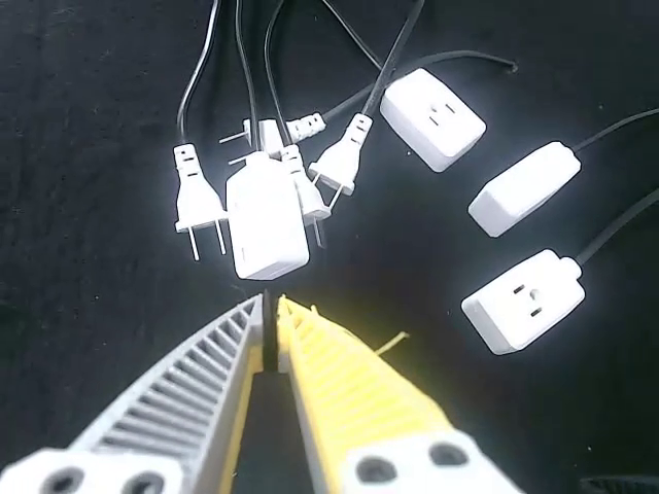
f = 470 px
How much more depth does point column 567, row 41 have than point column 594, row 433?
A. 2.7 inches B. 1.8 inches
A.
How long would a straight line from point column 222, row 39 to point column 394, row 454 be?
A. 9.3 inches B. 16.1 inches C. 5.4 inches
A.
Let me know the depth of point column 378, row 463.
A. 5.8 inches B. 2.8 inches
B.
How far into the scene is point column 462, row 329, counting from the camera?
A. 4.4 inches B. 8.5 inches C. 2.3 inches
B.
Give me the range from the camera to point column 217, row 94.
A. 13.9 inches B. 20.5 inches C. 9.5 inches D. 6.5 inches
C.
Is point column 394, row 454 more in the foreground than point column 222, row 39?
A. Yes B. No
A.
